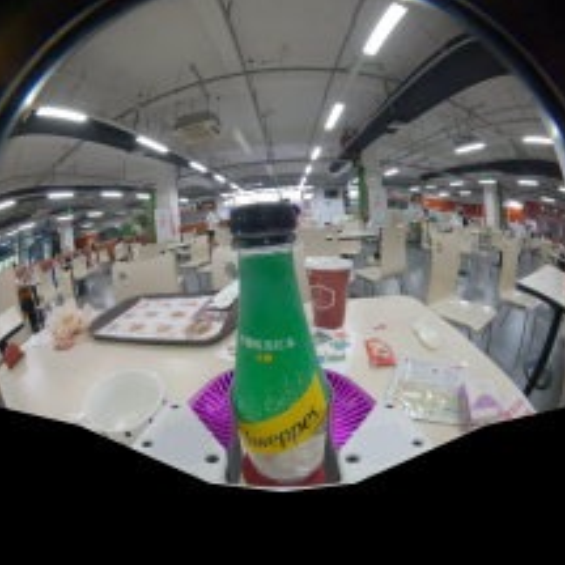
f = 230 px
how far pixel (202, 438) from pixel (315, 192)
[m] Number only. Answer: 8.39
what is distance of pixel (202, 438) to the camera
[m] Number only. Answer: 0.07
I'd like to know how much farther pixel (315, 192) is than pixel (228, 137) from where the camera is. [m] Number only. Answer: 2.67
Estimate the extra distance from the camera to pixel (223, 116) compared with pixel (278, 414). [m] Number only. Answer: 3.87
Out of pixel (388, 121) and pixel (453, 194), which is closer in? Answer: pixel (388, 121)
